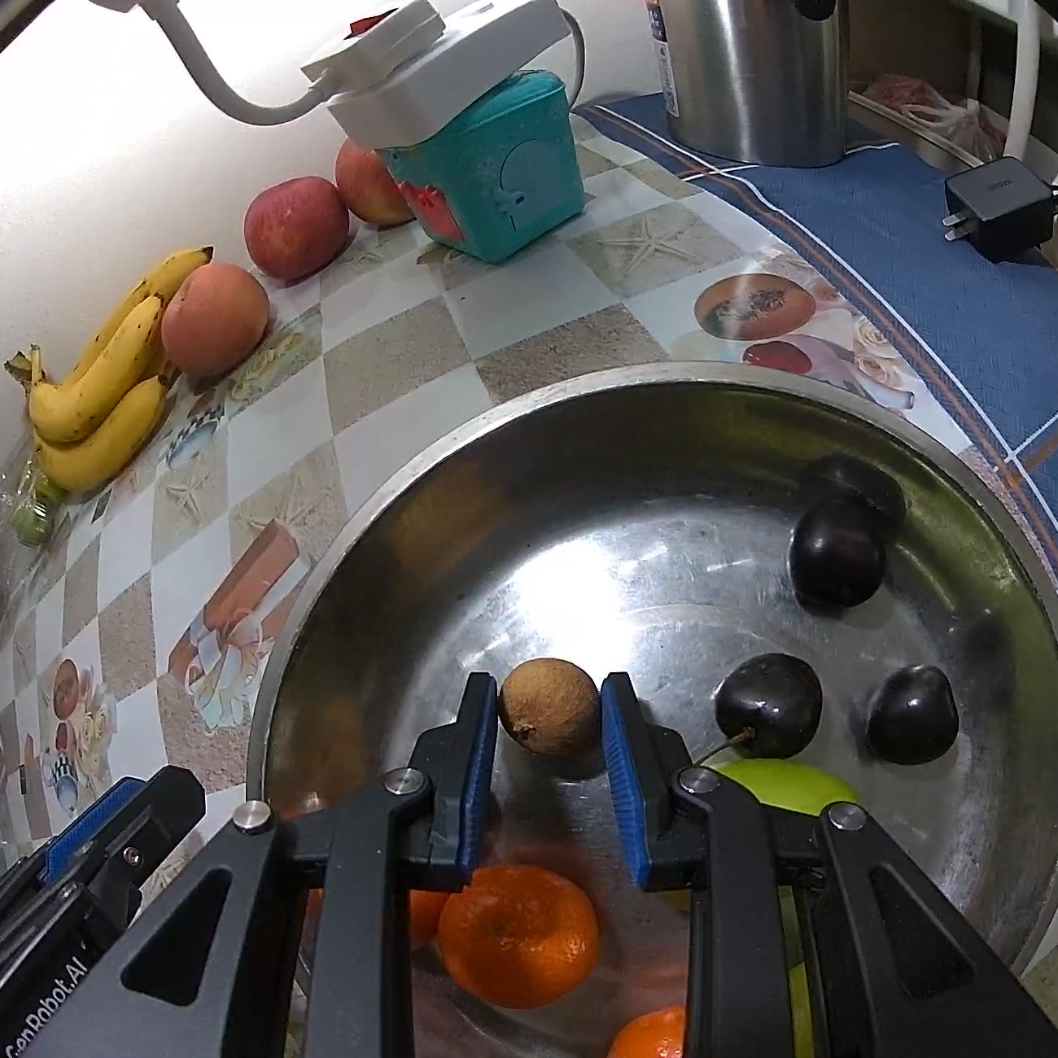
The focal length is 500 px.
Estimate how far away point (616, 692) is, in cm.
10.9
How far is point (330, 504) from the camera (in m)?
0.18
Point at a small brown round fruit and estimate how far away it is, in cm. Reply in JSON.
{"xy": [548, 706], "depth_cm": 11.3}
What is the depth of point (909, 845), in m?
0.10
